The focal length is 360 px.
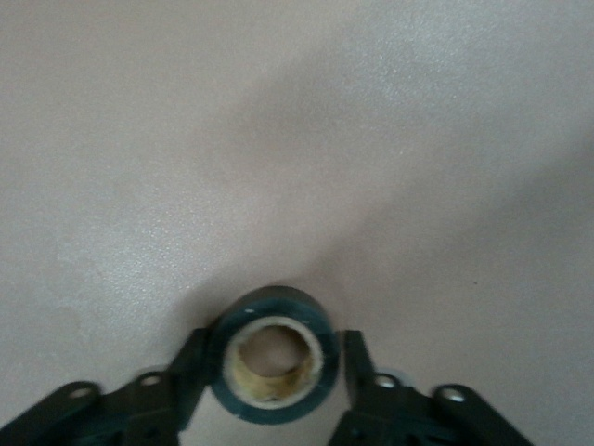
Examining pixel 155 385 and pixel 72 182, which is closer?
pixel 155 385

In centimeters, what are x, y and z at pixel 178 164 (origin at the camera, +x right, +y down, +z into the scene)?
(-4.9, -2.5, 14.6)

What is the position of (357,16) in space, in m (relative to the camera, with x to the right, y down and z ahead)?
(0.023, -0.084, 0.142)

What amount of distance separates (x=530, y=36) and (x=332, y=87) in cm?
8.3

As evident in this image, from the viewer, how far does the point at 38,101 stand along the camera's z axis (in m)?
0.141

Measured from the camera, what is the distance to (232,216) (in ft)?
0.488

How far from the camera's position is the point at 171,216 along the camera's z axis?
148 mm

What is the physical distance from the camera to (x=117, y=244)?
14.8 cm

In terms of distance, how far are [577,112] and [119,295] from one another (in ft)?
0.678

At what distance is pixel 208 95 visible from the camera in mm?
143

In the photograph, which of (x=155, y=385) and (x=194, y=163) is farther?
(x=194, y=163)

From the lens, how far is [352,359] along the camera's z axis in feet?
0.442

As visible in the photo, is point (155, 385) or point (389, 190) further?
point (389, 190)

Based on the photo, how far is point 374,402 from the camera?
0.333ft

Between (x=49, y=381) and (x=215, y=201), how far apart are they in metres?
0.107

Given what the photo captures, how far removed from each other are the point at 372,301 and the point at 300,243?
0.040 meters

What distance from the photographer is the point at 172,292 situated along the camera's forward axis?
15.1 centimetres
